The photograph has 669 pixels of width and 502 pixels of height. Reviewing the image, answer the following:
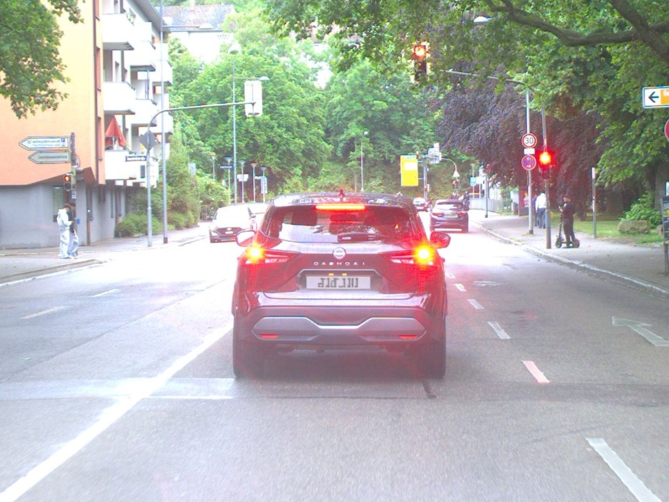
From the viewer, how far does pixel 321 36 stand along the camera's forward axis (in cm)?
4728

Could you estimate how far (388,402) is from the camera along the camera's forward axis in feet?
47.8

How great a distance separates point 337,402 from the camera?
14.7 metres

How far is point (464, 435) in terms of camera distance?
40.7 ft

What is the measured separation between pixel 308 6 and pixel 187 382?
105 feet

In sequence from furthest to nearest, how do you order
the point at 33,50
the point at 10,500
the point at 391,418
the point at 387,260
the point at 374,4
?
the point at 374,4, the point at 33,50, the point at 387,260, the point at 391,418, the point at 10,500

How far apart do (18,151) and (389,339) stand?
5775cm

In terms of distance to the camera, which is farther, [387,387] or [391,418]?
[387,387]

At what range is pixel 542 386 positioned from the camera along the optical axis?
1562 cm

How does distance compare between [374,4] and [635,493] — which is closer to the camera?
[635,493]

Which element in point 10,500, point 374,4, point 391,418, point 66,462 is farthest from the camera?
point 374,4

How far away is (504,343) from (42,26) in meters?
26.0

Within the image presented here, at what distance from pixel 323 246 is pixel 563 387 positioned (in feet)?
7.80

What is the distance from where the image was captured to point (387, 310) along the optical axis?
1512cm

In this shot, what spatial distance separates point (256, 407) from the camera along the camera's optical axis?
14196mm

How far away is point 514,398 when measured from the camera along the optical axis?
48.6 ft

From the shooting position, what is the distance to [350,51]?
48761mm

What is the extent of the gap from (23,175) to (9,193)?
2.96 feet

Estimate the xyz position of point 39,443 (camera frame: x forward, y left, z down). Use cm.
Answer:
(1193, 185, 120)

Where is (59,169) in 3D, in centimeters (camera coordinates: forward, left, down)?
(7150, 1039, -304)

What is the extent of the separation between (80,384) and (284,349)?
1.93 m

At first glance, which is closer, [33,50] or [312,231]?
[312,231]

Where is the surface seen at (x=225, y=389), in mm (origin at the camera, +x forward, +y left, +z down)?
(15550, 897, 1129)
